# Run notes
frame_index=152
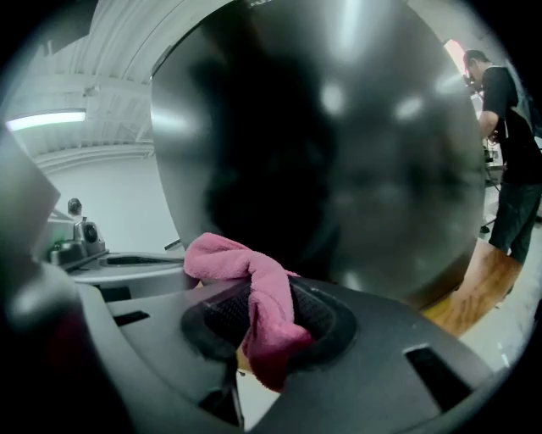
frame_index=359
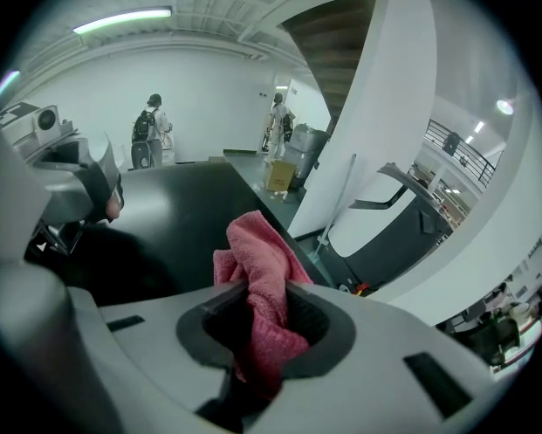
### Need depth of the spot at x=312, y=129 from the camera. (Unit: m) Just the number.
1.80

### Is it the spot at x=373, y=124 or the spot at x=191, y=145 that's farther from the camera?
spot at x=191, y=145

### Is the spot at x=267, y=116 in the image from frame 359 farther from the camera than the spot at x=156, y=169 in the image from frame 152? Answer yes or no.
yes

